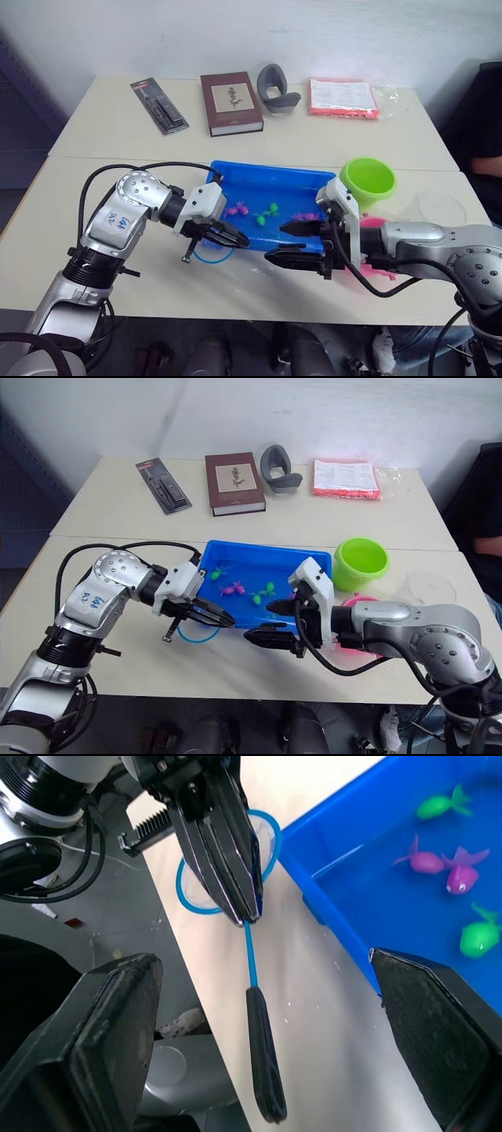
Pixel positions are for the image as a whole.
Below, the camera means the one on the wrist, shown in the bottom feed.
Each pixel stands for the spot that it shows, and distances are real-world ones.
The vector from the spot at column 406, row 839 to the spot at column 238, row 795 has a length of 6.8 inches.
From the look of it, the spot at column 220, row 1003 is 11.8 inches from the camera.
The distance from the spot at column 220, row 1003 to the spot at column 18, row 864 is 8.3 inches.
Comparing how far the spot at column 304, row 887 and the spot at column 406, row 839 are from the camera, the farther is the spot at column 406, row 839.
